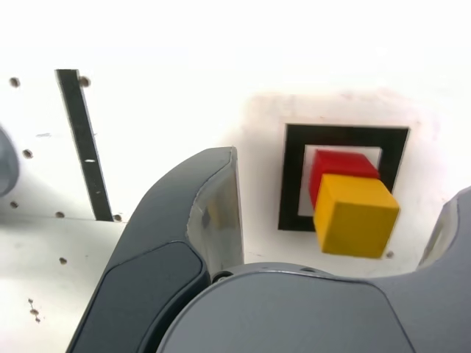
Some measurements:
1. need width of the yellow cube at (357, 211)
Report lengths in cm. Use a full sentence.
Measured across, the yellow cube at (357, 211) comes to 5.3 cm.
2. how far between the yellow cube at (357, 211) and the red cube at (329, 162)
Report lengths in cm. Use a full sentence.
The distance from the yellow cube at (357, 211) to the red cube at (329, 162) is 5.5 cm.
